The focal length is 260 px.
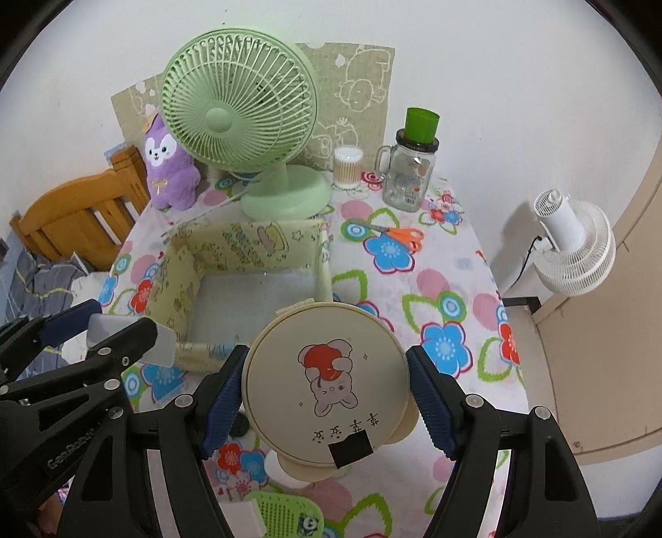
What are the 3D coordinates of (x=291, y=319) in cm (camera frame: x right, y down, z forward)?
(-1.6, 1.5, 10.7)

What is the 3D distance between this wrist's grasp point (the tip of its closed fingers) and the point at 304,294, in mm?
210

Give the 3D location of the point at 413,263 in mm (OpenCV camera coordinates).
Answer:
(130, -30, 375)

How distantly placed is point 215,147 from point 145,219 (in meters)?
0.324

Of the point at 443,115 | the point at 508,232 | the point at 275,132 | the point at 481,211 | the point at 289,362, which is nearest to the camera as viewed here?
the point at 289,362

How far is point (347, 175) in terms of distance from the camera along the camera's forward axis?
45.4cm

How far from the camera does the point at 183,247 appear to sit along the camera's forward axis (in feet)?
0.948

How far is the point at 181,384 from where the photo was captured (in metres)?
0.269

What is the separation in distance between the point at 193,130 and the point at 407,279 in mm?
358

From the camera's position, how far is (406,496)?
0.654 feet

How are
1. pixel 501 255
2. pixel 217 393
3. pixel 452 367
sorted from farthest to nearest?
pixel 501 255
pixel 452 367
pixel 217 393

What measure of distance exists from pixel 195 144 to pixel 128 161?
32.1 centimetres

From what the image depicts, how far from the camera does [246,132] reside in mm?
245

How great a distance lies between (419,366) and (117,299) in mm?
477

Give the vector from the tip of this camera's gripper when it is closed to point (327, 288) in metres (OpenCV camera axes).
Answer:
(-0.003, -0.032, 0.109)

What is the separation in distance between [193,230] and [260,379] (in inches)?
9.95

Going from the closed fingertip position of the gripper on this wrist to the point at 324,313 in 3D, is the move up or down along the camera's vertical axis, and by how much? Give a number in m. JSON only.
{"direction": "up", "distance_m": 0.023}

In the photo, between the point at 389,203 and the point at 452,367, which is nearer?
the point at 452,367

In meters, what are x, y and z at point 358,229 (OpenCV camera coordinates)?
(0.049, -0.089, 0.416)

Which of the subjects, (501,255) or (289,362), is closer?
(289,362)

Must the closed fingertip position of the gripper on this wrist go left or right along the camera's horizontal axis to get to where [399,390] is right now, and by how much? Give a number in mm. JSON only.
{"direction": "right", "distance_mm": 30}

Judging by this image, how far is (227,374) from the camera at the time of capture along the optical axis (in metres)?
0.089

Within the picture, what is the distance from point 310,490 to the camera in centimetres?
20.8

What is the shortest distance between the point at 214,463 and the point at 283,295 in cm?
23.6

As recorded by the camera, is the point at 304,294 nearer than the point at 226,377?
No

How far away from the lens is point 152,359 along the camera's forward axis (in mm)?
124

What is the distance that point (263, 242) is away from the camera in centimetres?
30.1
